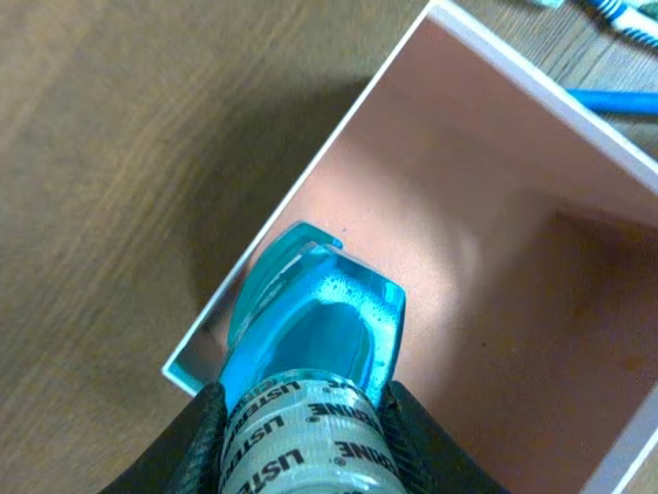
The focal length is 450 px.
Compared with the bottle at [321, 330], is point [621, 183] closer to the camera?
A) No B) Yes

A

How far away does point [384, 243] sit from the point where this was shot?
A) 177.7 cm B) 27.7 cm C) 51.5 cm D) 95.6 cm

B

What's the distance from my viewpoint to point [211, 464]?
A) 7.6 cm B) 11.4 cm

A

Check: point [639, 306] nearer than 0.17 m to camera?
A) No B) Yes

A

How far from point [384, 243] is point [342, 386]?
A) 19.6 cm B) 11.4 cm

A

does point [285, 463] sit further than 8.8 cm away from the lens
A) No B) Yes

A

